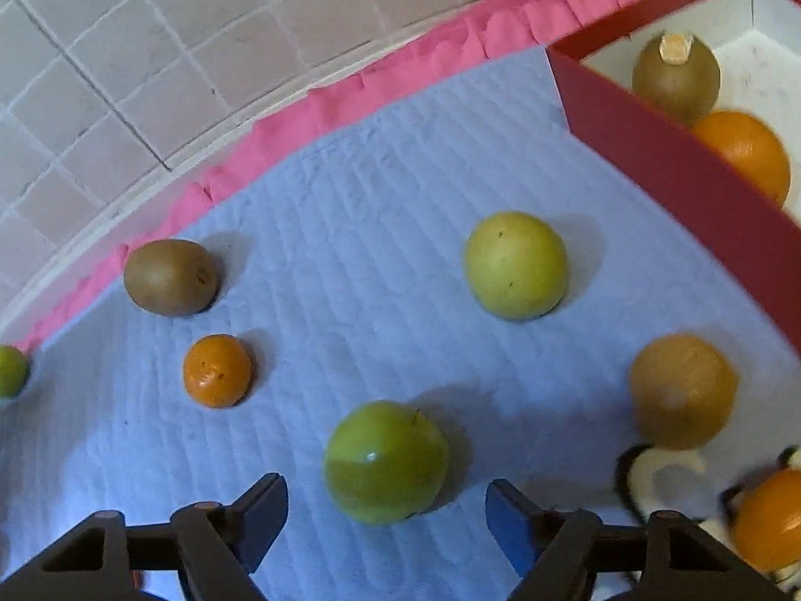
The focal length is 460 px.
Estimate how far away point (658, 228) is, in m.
0.198
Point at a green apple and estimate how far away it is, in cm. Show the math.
Pixel: (385, 460)
Endpoints: (351, 517), (419, 410)
Size in pixels = √((419 − 351)² + (517 − 410)²) = 127 px
Actual size ≈ 4.7 cm
Depth = focal length × actual size / size in pixels = 460 × 4.7 / 127 = 17.0 cm
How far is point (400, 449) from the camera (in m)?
0.158
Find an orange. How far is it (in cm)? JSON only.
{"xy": [744, 152], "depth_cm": 14.1}
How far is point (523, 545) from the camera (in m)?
0.098
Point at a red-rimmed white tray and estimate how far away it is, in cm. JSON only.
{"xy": [698, 164], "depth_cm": 14.8}
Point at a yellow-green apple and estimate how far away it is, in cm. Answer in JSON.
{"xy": [515, 273], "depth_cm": 17.9}
